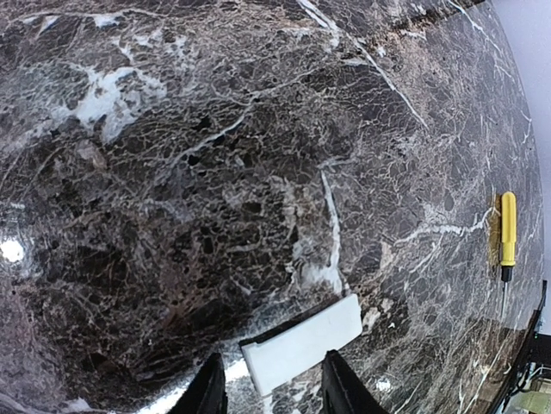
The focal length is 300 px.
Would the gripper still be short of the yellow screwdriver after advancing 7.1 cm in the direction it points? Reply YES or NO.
YES
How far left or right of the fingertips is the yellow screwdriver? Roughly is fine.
Right 26 cm
